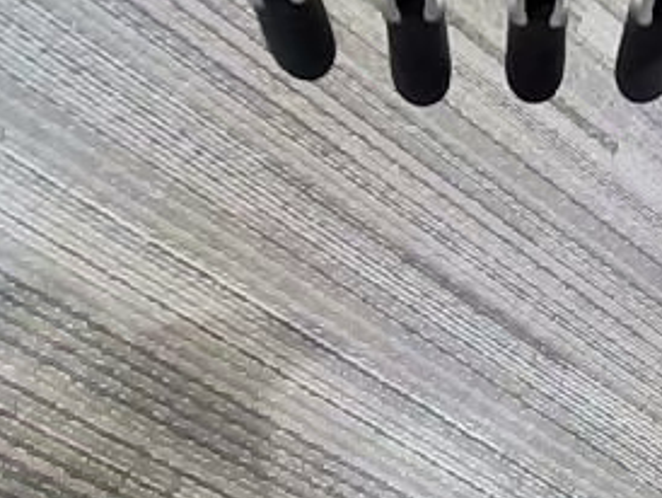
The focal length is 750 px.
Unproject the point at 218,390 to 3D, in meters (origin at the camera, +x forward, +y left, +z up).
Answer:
(0.425, 0.059, -0.077)

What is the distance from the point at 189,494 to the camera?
406mm

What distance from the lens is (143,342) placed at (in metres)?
0.43

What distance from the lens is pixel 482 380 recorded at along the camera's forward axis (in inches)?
18.10

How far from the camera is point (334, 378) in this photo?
17.33 inches

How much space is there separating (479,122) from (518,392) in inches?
7.39

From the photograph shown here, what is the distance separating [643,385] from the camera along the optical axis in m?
0.48

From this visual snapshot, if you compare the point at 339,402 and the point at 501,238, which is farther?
the point at 501,238

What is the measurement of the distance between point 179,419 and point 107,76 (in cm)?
19.5

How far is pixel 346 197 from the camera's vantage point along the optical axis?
0.48 m

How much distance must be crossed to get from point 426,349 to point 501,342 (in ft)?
0.17

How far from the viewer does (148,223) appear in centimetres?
44.5

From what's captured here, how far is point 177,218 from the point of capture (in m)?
0.45

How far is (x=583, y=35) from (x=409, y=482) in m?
0.36

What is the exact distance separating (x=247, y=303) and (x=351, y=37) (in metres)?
0.19

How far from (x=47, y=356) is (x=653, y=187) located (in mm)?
412

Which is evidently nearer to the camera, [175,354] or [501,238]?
[175,354]

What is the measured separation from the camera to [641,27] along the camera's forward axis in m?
0.15

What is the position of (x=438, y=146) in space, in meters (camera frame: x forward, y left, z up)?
(0.503, -0.071, 0.068)

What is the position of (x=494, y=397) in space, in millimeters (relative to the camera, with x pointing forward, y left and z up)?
(458, -101, -93)
